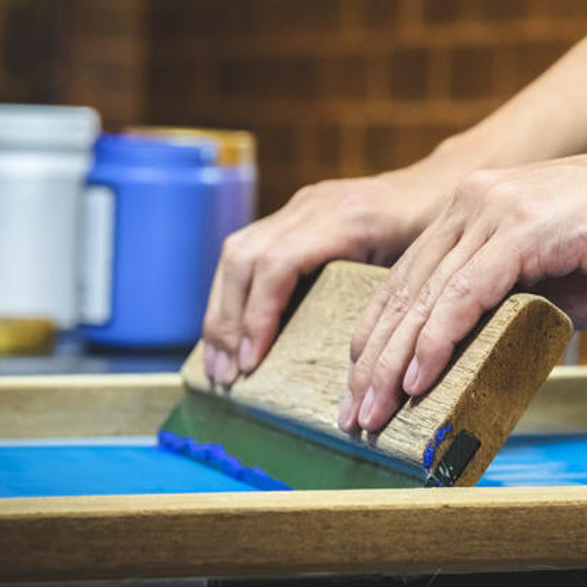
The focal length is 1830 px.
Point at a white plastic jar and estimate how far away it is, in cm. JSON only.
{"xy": [19, 209], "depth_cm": 131.0}
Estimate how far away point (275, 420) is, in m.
0.905
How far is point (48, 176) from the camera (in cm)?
131.7
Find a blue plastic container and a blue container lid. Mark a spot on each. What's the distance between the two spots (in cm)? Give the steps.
Blue plastic container: at (147, 242), depth: about 123.7 cm
Blue container lid: at (152, 152), depth: about 124.3 cm
Difference across the image: about 6.1 cm
Depth difference = 124.3 - 123.7 = 0.6 cm
Total distance = sqrt(difference across the image^2 + depth difference^2) = sqrt(6.1^2 + 0.6^2) = 6.1 cm
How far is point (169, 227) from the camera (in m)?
1.243
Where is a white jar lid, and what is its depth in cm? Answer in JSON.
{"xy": [27, 125], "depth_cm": 131.3}
